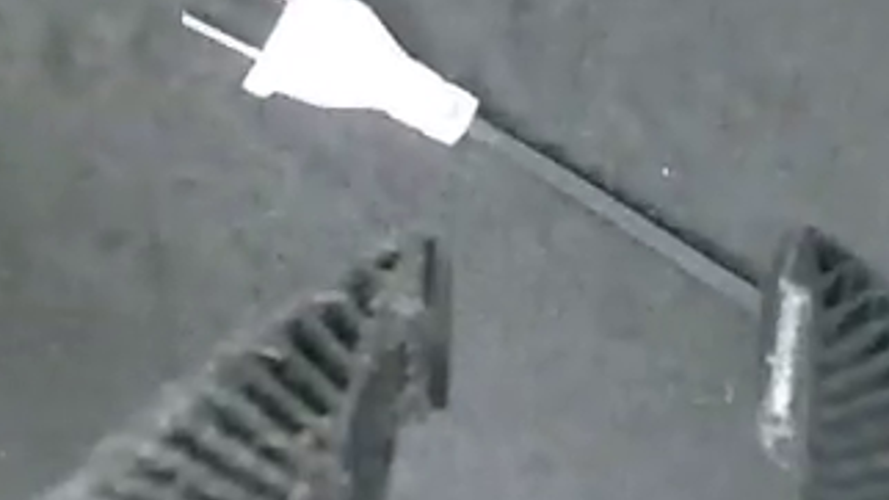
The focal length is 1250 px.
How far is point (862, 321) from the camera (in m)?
0.11
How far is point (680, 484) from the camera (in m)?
0.26
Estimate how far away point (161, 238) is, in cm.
24.6
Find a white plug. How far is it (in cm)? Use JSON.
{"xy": [327, 56], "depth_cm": 22.7}
